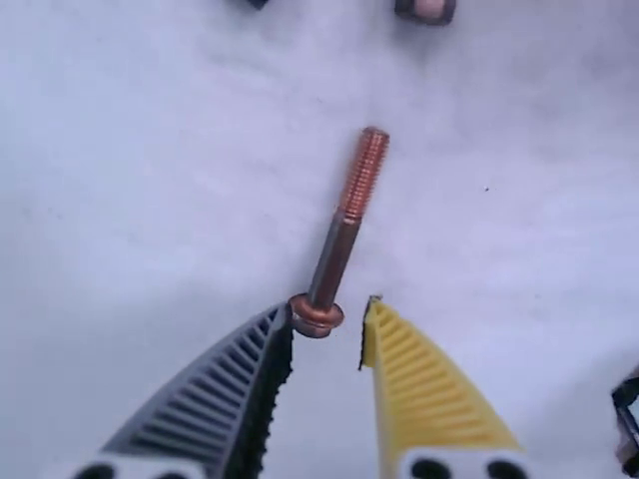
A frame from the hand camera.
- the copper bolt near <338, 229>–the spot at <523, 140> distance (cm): 7
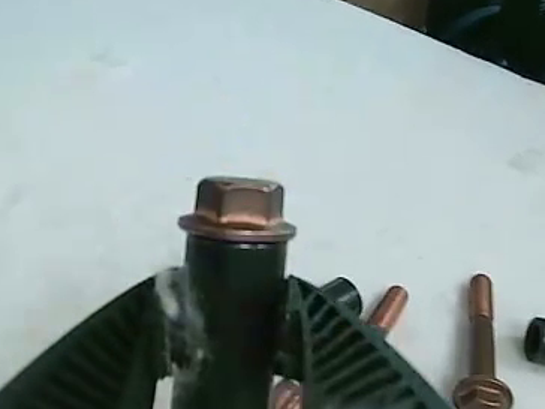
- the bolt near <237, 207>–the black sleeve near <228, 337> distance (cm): 2
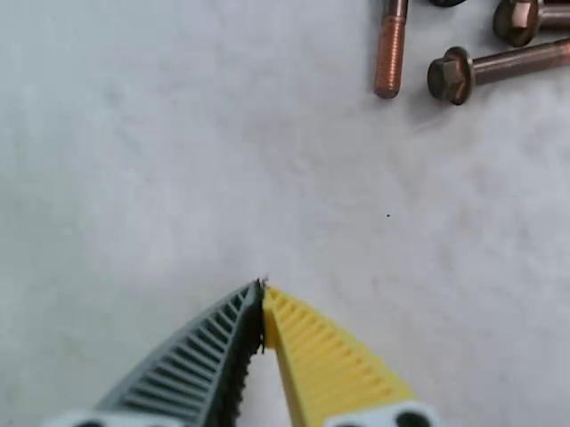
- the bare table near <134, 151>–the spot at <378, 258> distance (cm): 11
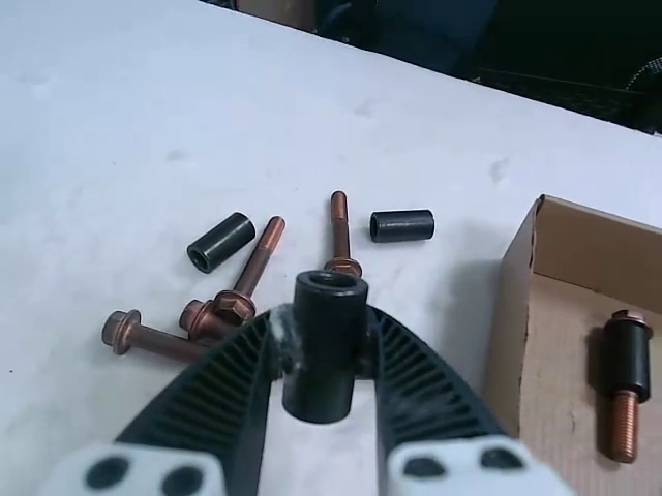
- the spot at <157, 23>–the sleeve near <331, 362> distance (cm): 46
